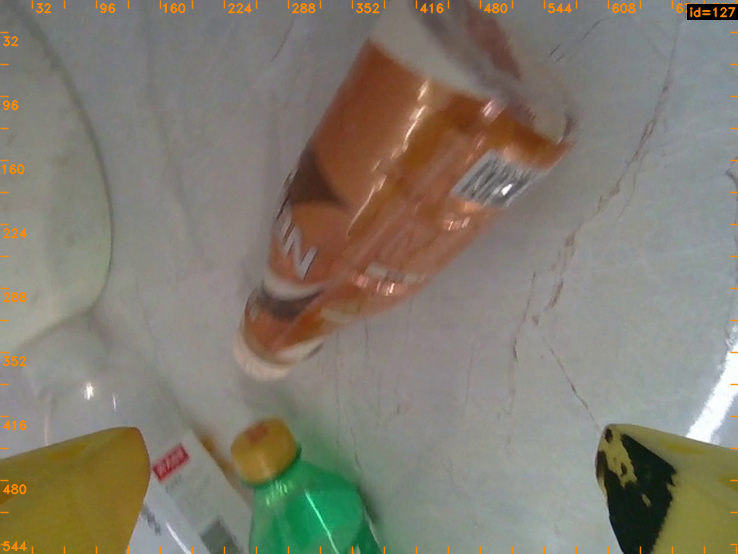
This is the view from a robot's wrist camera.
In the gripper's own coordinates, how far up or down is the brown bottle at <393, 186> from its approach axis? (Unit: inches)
up 1.8 inches
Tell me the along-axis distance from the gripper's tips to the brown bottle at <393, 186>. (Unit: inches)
about 1.5 inches
